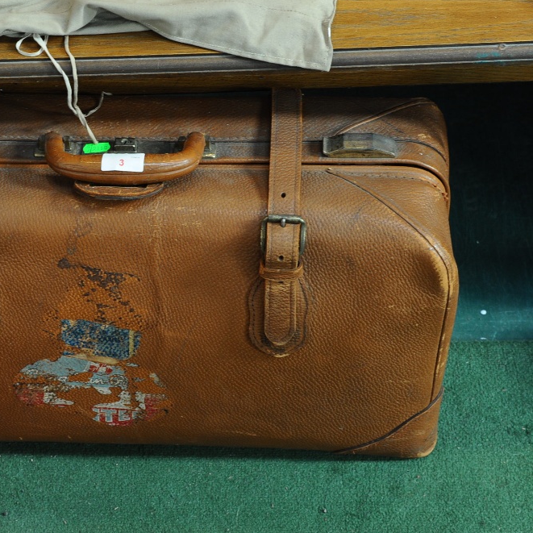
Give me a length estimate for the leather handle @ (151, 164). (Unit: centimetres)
14 centimetres
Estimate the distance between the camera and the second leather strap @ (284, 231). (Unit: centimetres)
123 centimetres
